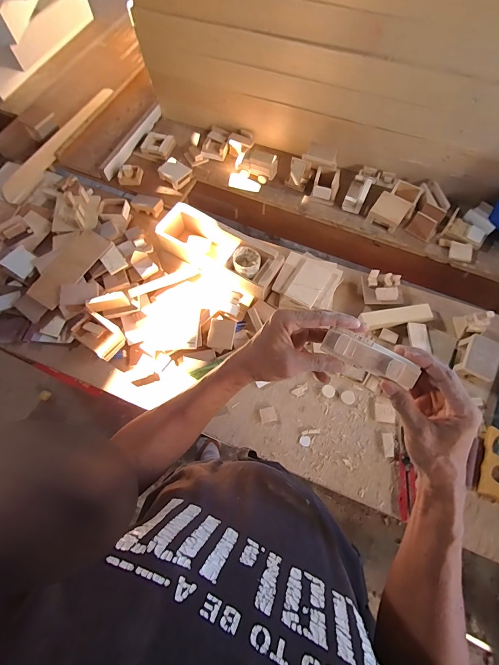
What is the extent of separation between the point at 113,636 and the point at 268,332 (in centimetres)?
27.7

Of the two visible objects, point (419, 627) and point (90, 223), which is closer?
point (419, 627)

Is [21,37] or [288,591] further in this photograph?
[21,37]

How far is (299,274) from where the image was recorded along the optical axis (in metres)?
0.78

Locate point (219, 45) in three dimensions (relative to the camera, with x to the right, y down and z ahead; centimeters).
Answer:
(-7.5, -71.2, 79.7)

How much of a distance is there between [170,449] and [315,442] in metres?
0.38

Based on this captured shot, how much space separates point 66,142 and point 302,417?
103.4 cm

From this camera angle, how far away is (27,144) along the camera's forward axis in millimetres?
1043

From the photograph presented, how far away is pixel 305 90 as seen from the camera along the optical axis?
83.9 cm

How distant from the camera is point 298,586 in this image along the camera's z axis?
27.2 centimetres

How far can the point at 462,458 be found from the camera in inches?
13.19

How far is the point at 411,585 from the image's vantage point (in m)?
0.34

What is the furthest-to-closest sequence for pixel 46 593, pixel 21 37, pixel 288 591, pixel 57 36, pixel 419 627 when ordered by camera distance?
pixel 57 36 > pixel 21 37 > pixel 419 627 > pixel 288 591 > pixel 46 593

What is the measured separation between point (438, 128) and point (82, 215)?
920 millimetres

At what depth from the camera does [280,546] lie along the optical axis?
0.31 m

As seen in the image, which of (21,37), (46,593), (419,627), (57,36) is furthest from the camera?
(57,36)

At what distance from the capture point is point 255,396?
0.72 meters

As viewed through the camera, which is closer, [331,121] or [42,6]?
[331,121]

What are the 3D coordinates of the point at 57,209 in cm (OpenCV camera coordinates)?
(-51.7, -33.2, 86.5)

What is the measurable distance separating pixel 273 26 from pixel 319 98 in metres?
0.19

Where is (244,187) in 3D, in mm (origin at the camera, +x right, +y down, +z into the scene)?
(-14, -425, 940)

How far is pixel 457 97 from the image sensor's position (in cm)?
71.0

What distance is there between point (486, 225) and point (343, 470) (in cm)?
71.7
